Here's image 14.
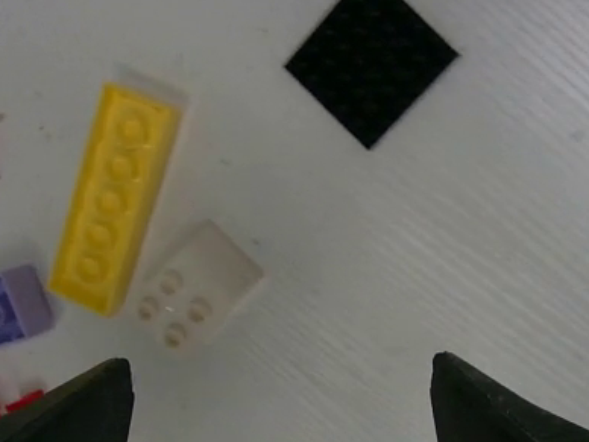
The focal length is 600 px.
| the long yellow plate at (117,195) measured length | 3.8 inches. |
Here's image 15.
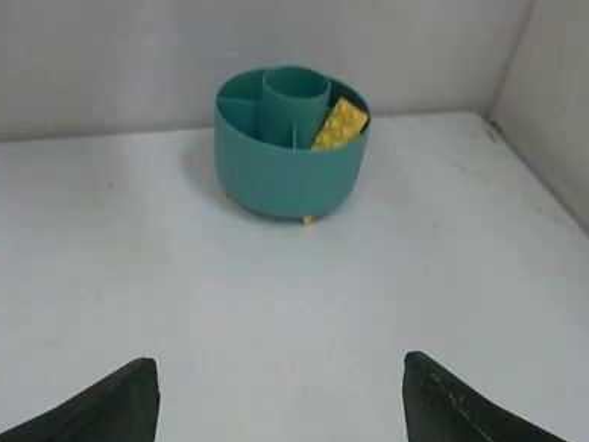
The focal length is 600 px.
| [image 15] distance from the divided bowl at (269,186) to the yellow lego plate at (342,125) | 3.4 inches. |
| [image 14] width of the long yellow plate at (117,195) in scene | 1.4 inches. |
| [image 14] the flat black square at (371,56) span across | 1.9 inches. |
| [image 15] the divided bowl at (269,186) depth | 21.5 inches. |
